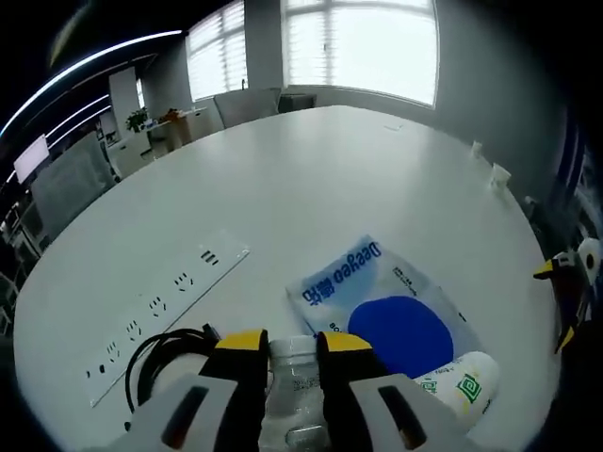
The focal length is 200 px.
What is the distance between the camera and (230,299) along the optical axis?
0.177 meters

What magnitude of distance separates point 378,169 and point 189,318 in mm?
410

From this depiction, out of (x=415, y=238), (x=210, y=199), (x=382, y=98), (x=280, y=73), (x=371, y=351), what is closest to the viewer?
(x=371, y=351)

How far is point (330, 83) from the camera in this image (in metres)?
1.634

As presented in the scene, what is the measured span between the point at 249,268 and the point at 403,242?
0.187 metres

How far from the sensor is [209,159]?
443mm

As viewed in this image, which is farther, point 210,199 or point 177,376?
point 210,199

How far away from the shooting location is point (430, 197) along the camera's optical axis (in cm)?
30.3

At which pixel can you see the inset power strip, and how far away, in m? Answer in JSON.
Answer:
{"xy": [160, 306], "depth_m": 0.166}

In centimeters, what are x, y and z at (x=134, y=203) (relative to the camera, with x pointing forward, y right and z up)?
(32.1, -35.6, 7.6)

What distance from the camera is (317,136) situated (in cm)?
55.0

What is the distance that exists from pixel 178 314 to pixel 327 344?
15.3 centimetres

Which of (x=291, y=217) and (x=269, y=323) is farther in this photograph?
(x=291, y=217)

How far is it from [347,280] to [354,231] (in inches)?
3.37

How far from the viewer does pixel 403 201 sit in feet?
0.954

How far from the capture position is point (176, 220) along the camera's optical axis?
0.877 ft

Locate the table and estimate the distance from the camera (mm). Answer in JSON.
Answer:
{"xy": [311, 188], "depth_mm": 314}

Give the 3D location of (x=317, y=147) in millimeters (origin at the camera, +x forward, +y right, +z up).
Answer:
(465, 49, 231)

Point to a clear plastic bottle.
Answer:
[294,376]

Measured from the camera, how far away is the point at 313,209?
10.75 inches
